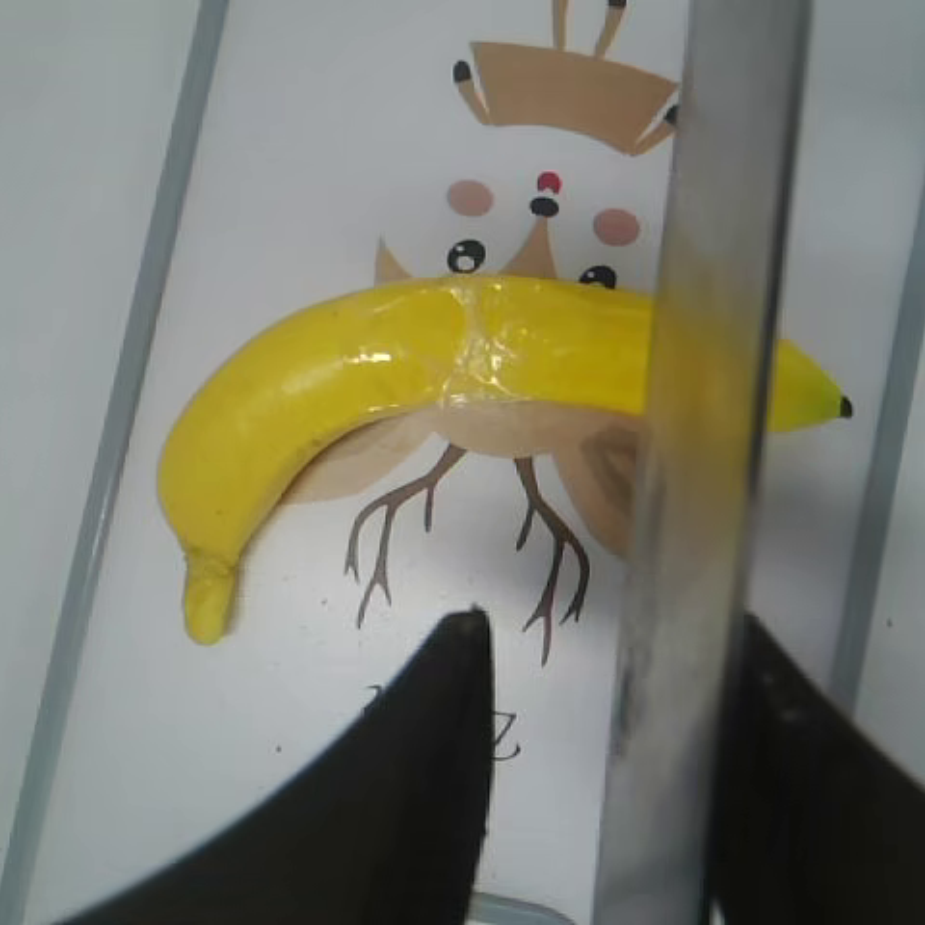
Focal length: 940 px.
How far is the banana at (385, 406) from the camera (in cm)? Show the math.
Actual span ~ 12.8 cm
Edges: (171, 522), (605, 289)
Apparent span = sqrt((605 - 171)**2 + (522 - 289)**2) = 493 px
Distance from the camera = focal length * actual span / apparent span = 940 * 12.8 / 493 = 24.4 cm
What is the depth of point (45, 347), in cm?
27.6
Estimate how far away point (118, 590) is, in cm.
26.9
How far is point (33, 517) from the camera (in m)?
0.274
